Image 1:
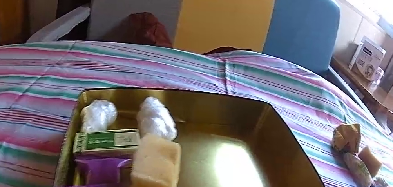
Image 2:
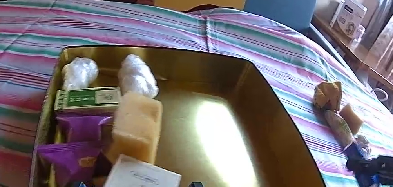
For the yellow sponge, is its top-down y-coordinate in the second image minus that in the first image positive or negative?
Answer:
negative
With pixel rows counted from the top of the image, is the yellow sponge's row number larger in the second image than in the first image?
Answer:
no
